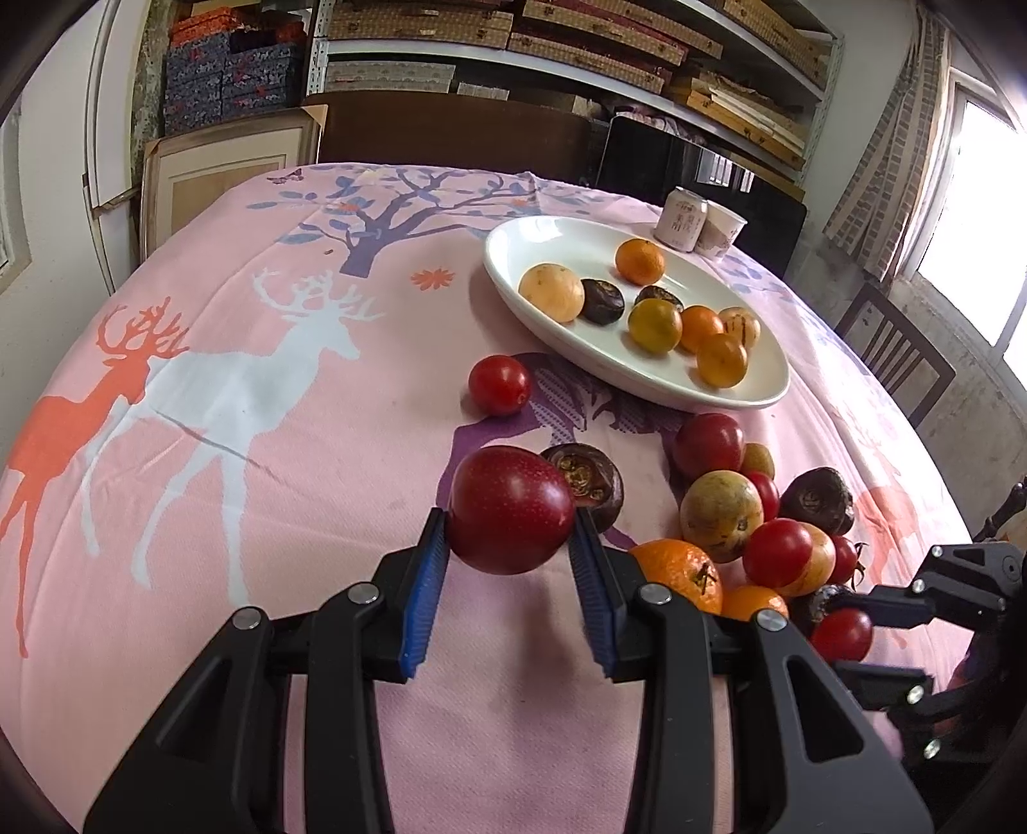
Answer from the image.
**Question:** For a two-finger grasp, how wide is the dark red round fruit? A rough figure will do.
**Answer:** 4 cm

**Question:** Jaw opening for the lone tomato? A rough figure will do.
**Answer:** 3 cm

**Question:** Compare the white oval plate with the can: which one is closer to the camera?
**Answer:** the white oval plate

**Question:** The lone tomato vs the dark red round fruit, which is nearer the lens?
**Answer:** the dark red round fruit

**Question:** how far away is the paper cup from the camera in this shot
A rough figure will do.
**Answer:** 48 cm

